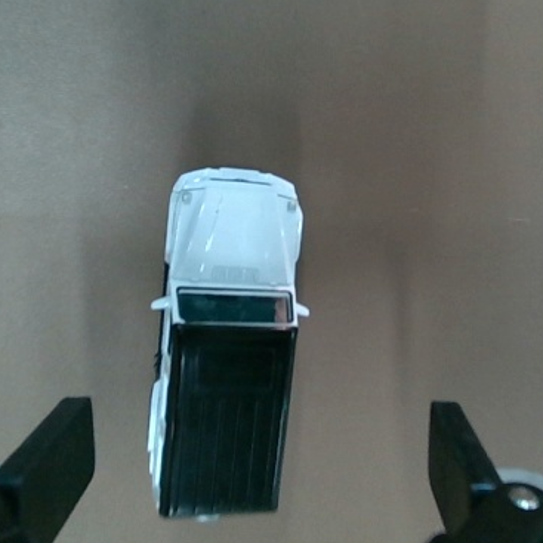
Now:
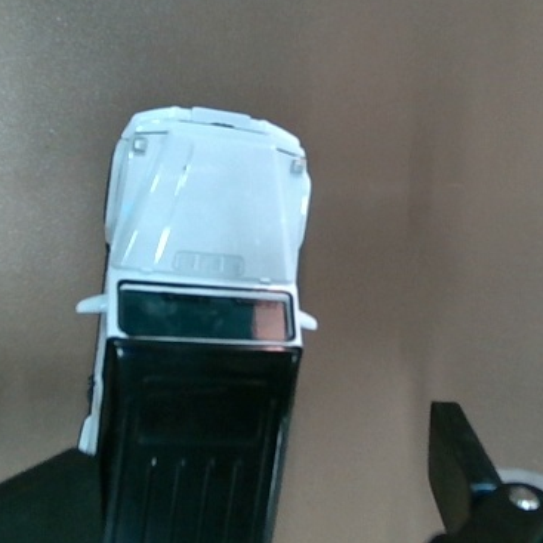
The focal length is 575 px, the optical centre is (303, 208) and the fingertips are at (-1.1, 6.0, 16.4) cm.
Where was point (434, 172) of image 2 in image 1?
[398, 199]
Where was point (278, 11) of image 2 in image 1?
[279, 93]
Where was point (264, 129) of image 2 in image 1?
[269, 180]
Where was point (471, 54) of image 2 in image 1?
[421, 114]
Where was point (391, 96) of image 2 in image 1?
[363, 147]
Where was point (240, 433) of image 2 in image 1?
[259, 384]
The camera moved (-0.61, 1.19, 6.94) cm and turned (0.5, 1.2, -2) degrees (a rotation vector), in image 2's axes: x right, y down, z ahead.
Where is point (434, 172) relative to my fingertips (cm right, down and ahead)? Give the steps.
Match in image 1: (398, 199)
Lens distortion: small
Corrected for the turn = (398, 199) rotated by (-0.5, -1.2, 2) degrees = (386, 207)
Disparity in x = 386 - 434 = -48 px
Pixels from centre = 386 - 303 = 83 px
Depth = (focal length · move right - pixels from centre · move ahead) / disparity = (575 · (-0.61) - 83 · 6.94) / (-48) = (-350.75 - 576.02) / (-48) = -926.77 / (-48) = 19.3 cm
Right of the camera = (x - centre x) · depth / focal length = (434 - 303) · 19.3 / 575 = 4.4 cm
Down from the camera = (y - centre y) · depth / focal length = (172 - 208) · 19.3 / 575 = -1.2 cm
Offset = (right, down, depth) - fingertips = (4.4, -1.2, 19.3) - (-1.1, 6.0, 16.4) = (5.5, -7.2, 2.9) cm
Between the fingers? no
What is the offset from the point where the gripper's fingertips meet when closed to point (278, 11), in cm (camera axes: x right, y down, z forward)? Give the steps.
Match in image 1: (279, 93)
Lens distortion: small
Corrected for the turn = (279, 93) rotated by (-0.5, -1.2, 2) degrees = (271, 97)
Disparity in y = 97 - 11 = 86 px
Pixels from centre = 97 - 208 = -111 px
Depth = (focal length · move down - pixels from centre · move ahead) / disparity = (575 · 1.19 - (-111) · 6.94) / 86 = (684.25 - (-770.34)) / 86 = 1454.59 / 86 = 16.9 cm
Right of the camera = (x - centre x) · depth / focal length = (278 - 303) · 16.9 / 575 = -0.7 cm
Down from the camera = (y - centre y) · depth / focal length = (11 - 208) · 16.9 / 575 = -5.8 cm
Offset = (right, down, depth) - fingertips = (-0.7, -5.8, 16.9) - (-1.1, 6.0, 16.4) = (0.4, -11.8, 0.5) cm
Between the fingers? no
